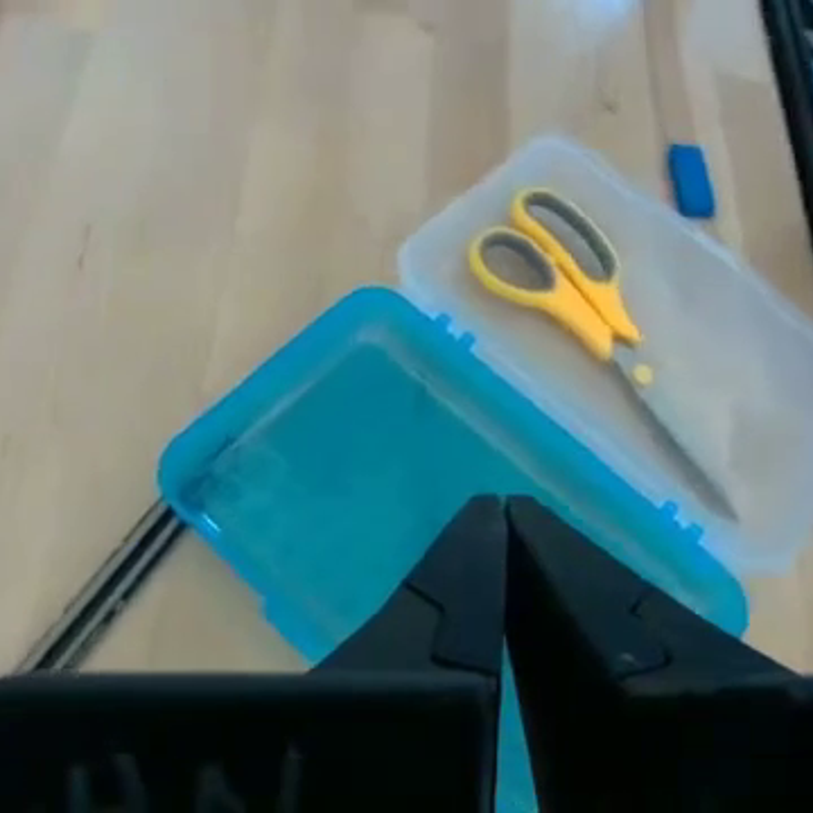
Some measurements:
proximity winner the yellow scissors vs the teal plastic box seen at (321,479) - The teal plastic box.
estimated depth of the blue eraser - 42 cm.
